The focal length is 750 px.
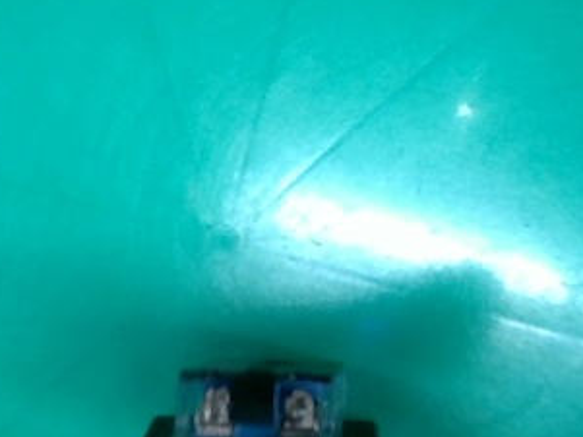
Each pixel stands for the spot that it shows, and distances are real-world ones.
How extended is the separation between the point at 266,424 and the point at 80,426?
0.210 feet

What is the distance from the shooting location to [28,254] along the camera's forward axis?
0.607 ft

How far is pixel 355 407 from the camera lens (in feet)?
0.56

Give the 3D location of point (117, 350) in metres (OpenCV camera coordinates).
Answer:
(-0.041, 0.031, 0.180)

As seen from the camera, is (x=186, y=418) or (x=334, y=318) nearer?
(x=186, y=418)

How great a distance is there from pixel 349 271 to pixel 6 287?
83 millimetres

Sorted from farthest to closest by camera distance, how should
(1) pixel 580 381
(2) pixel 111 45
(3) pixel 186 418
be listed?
1. (2) pixel 111 45
2. (1) pixel 580 381
3. (3) pixel 186 418

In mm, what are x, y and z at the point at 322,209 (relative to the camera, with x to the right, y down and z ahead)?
(7, -2, 177)

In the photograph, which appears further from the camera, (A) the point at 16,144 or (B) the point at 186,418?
(A) the point at 16,144

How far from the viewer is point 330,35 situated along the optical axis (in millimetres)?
181

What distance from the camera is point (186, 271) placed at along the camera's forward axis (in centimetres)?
17.9

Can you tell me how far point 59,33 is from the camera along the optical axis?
0.19 meters

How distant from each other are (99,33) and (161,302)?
0.07 meters

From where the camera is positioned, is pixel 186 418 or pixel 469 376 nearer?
pixel 186 418

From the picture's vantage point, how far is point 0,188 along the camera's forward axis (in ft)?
0.61

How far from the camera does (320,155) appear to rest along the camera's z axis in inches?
7.01

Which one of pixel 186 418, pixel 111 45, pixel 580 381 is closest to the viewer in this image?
pixel 186 418

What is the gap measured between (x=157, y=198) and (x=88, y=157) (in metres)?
0.02

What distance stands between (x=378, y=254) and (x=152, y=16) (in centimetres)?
8.2

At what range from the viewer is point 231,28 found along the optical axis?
184 mm

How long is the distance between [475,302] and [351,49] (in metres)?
0.07

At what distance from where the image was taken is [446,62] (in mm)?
176

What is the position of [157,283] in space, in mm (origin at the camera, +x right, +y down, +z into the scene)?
(-32, 15, 180)
